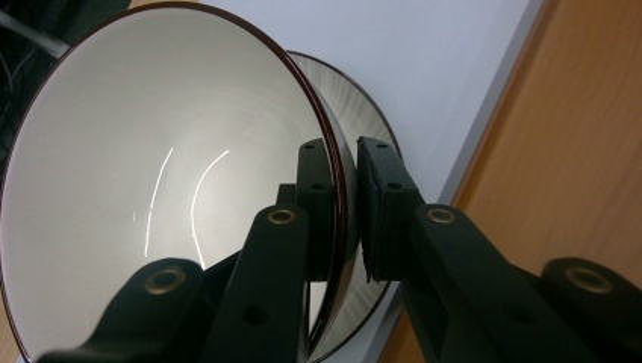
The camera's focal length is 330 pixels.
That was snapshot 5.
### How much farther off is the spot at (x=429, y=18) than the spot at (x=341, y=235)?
Approximately 115 mm.

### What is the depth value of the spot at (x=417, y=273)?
It's about 78 mm away.

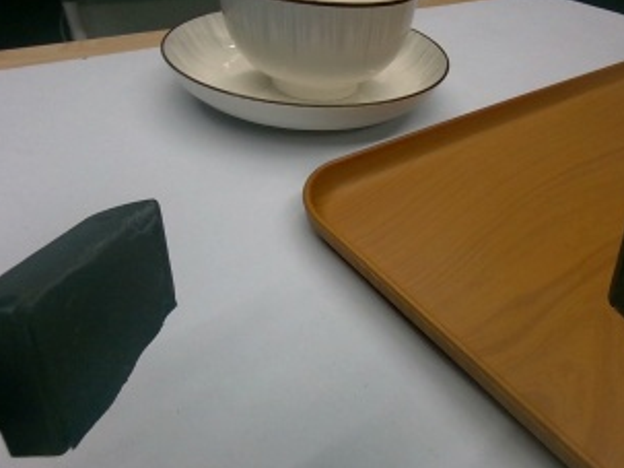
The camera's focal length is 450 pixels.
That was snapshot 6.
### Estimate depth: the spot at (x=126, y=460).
I'd estimate 121 mm.

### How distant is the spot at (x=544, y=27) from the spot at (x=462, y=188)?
Around 372 mm.

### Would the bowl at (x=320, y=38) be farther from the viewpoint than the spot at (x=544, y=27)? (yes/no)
no

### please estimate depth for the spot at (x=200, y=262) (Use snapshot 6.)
177 mm, roughly.

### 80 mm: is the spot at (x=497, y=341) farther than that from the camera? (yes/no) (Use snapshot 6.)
yes

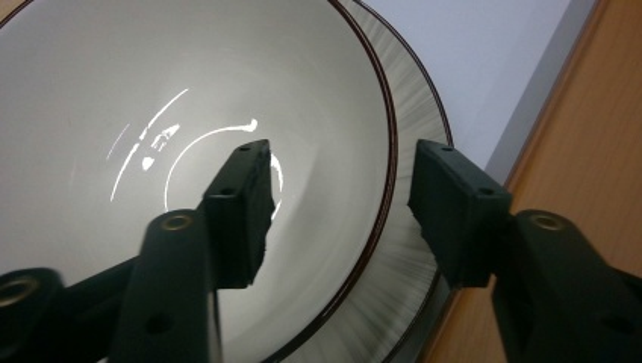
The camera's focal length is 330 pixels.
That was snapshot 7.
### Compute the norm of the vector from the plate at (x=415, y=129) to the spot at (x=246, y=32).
Just about 84 mm.

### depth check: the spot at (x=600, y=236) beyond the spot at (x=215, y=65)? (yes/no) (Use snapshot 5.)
yes

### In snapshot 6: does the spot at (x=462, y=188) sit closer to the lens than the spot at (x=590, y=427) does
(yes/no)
no

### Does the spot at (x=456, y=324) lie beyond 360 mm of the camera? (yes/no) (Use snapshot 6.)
no

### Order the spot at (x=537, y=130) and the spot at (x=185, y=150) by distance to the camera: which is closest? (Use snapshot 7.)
That's the spot at (x=537, y=130).

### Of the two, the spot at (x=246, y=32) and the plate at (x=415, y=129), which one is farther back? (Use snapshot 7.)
The spot at (x=246, y=32) is the more distant one.

